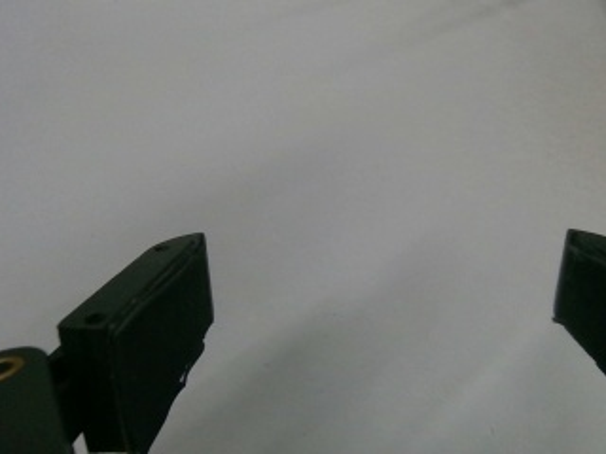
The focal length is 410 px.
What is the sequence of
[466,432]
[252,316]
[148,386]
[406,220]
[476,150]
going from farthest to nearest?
[476,150]
[406,220]
[252,316]
[466,432]
[148,386]

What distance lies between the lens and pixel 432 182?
6.88 inches

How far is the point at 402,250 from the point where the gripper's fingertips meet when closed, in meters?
0.05

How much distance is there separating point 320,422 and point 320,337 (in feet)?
0.09

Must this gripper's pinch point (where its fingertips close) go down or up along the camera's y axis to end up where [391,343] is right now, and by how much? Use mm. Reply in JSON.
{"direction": "down", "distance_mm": 32}

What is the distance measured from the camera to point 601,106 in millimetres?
206

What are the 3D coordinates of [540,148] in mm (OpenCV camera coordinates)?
(115, -38, 188)

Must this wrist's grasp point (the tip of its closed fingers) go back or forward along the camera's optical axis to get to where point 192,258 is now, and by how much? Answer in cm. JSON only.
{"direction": "back", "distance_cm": 2.5}

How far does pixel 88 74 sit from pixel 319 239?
150 mm

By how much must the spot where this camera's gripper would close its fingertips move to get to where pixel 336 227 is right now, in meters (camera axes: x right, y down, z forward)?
(-0.007, -0.006, 0.050)

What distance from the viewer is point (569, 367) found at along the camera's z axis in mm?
129

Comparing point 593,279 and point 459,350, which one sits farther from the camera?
point 459,350

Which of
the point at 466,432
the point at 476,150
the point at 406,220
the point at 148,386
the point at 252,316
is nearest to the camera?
the point at 148,386

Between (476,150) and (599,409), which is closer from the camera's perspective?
(599,409)

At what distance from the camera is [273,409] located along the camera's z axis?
12.3 cm

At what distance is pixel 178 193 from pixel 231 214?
25 millimetres

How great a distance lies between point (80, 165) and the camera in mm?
179

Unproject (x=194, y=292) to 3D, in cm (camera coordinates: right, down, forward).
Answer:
(-2.2, 1.3, 8.6)

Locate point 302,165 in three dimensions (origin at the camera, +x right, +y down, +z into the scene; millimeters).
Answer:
(0, -27, 180)

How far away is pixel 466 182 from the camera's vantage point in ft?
0.57

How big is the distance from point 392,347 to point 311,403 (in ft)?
0.10

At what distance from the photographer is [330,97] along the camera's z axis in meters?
0.21

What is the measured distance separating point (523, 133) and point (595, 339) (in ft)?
0.47

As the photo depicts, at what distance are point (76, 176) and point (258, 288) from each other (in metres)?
0.09

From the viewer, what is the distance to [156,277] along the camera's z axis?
7.6 centimetres

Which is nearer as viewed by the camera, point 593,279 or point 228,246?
point 593,279

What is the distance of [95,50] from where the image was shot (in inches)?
8.93
